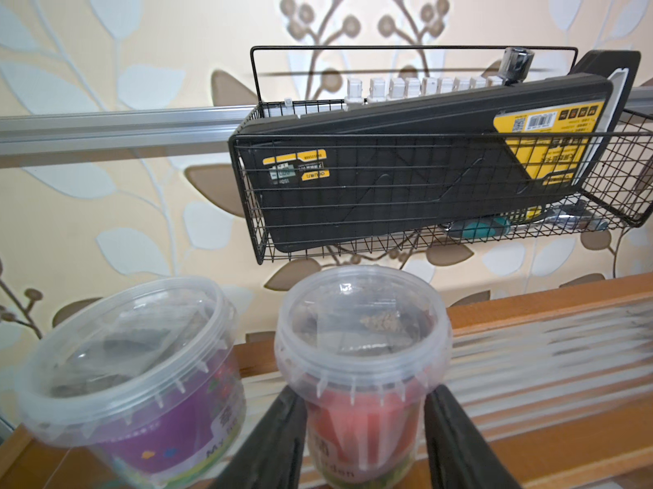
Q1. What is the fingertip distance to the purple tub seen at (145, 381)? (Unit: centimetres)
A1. 7.4

